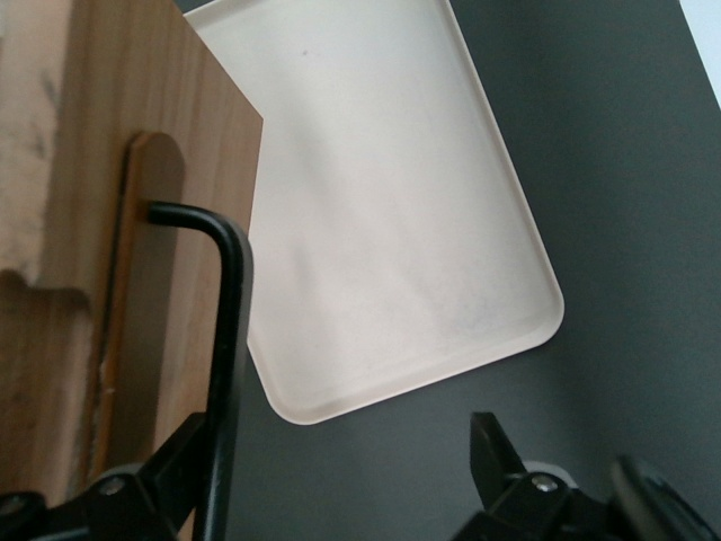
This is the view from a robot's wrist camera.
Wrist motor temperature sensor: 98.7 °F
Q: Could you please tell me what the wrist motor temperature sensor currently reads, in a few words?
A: 98.7 °F
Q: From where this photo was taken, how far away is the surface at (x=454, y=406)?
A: 382 mm.
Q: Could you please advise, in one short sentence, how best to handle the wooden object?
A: Grip it by its black handle and move it slowly and steadily.
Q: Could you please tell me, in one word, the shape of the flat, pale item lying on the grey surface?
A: Rectangular
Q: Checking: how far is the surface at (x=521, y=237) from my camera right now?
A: 374 mm.
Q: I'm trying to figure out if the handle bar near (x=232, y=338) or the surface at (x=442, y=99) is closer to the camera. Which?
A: The handle bar near (x=232, y=338).
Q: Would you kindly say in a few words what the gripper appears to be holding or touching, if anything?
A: Possibly the black handle
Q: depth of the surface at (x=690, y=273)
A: 363 mm.
